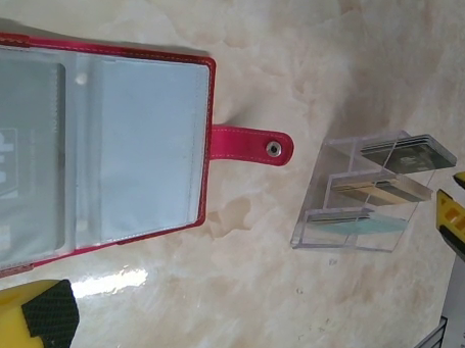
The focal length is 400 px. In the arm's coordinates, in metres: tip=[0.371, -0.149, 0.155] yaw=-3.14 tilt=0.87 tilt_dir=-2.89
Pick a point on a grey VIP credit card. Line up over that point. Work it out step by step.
Grey VIP credit card: pixel (0, 174)
Going straight down, the gripper lands at: (49, 181)
Error right in the picture ≈ -0.018 m
Error up in the picture ≈ 0.007 m
Picture right, in the arm's axes = (cos(yaw), sin(yaw)) = (cos(-3.14), sin(-3.14)) = (-1.000, -0.002)
Picture up, in the arm's axes = (-sin(yaw), cos(yaw)) = (0.002, -1.000)
Move = error right * picture right + error up * picture up = -0.018 * (-1.000, -0.002) + 0.007 * (0.002, -1.000) = (0.018, -0.007) m
Target = tip + move = (0.371, -0.149) + (0.018, -0.007) = (0.389, -0.156) m
Length of the move = sqrt(0.018^2 + (-0.007)^2) = 0.019 m
Already lined up (within 0.02 m)? 0.019 < 0.02, so yes
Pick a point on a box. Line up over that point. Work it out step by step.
Box: pixel (373, 194)
Going straight down, the gripper lands at: (49, 181)
Error right in the picture ≈ 0.219 m
Error up in the picture ≈ -0.055 m
Picture right, in the arm's axes = (cos(yaw), sin(yaw)) = (cos(-3.14), sin(-3.14)) = (-1.000, -0.002)
Picture up, in the arm's axes = (-sin(yaw), cos(yaw)) = (0.002, -1.000)
Move = error right * picture right + error up * picture up = 0.219 * (-1.000, -0.002) + (-0.055) * (0.002, -1.000) = (-0.219, 0.055) m
Target = tip + move = (0.371, -0.149) + (-0.219, 0.055) = (0.152, -0.094) m
Length of the move = sqrt((-0.219)^2 + 0.055^2) = 0.226 m
Already lined up (within 0.02 m)? 0.226 >= 0.02, so no
